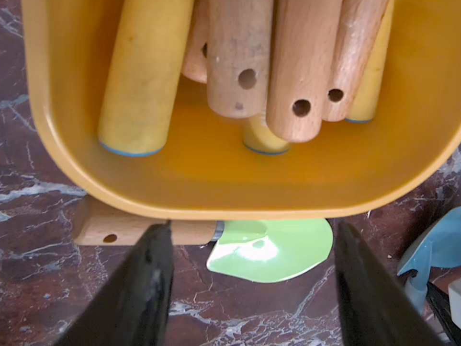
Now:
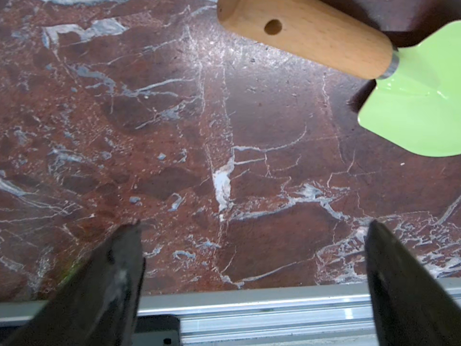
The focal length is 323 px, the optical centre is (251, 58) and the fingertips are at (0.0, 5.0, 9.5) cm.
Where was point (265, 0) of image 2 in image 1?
[102, 224]
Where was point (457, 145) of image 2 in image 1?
[289, 269]
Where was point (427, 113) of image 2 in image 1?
[261, 247]
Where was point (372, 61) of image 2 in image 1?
[196, 240]
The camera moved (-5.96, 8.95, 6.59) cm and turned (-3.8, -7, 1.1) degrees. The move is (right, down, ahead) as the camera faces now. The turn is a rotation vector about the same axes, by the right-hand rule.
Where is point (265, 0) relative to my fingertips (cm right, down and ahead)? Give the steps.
Same point in image 1: (102, 224)
Lens distortion: small, but non-square pixels can throw off triangulation
Estimated depth ≈ 11.3 cm
Right of the camera = (x - centre x) · depth / focal length = (265 - 251) · 11.3 / 323 = 0.5 cm
Down from the camera = (y - centre y) · depth / focal length = (0 - 58) · 11.3 / 323 = -2.0 cm
From the fingertips = (right, down, depth) - fingertips = (0.5, -2.0, 11.3) - (0.0, 5.0, 9.5) = (0.5, -7.0, 1.8) cm
If I closed now, would that point be between the fingertips? no
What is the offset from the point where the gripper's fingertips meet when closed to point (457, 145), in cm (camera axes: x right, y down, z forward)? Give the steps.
Same point in image 1: (289, 269)
Lens distortion: small
Without the rotation = (289, 269) rotated by (3.8, 7, -1.1) degrees = (331, 243)
Parallax in x = 331 - 457 = -126 px
Pixels from centre = 331 - 251 = 80 px
Depth = (focal length · move right - pixels from centre · move ahead) / parallax = (323 · (-5.96) - 80 · 6.59) / (-126) = (-1925.08 - 527.2) / (-126) = -2452.28 / (-126) = 19.5 cm
Right of the camera ≈ 12.5 cm
Down from the camera ≈ 4.9 cm
From the fingertips = (right, down, depth) - fingertips = (12.5, 4.9, 19.5) - (0.0, 5.0, 9.5) = (12.5, -0.1, 10.0) cm
If I closed now, would that point be between the fingertips? no
